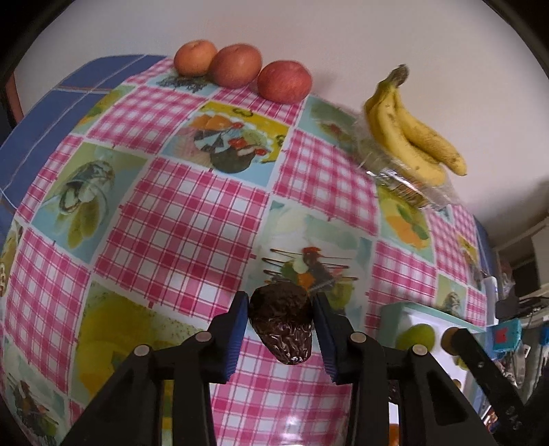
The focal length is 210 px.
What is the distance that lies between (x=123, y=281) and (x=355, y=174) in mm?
277

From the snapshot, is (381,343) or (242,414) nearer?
(242,414)

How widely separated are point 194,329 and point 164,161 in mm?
156

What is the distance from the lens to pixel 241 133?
0.213m

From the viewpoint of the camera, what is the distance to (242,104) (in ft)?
0.789

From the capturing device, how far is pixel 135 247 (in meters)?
0.143

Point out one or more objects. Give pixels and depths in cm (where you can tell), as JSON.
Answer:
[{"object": "clear plastic box", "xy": [405, 182]}, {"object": "dark wrinkled date", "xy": [281, 326], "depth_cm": 10.7}]

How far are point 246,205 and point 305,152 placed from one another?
0.107m

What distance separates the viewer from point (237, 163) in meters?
0.197

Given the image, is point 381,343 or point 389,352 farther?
point 381,343

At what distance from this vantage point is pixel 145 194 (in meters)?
0.160

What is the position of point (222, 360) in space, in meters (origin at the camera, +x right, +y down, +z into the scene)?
(-0.021, 0.046, 0.070)

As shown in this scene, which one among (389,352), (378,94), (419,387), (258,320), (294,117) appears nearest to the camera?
(419,387)

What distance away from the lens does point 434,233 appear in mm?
268

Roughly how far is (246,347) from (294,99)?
1.010ft

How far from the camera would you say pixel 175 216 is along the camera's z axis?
0.162m

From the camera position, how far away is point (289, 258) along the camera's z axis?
18.2cm

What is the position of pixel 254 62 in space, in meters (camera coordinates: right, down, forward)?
(-0.034, -0.255, 0.218)
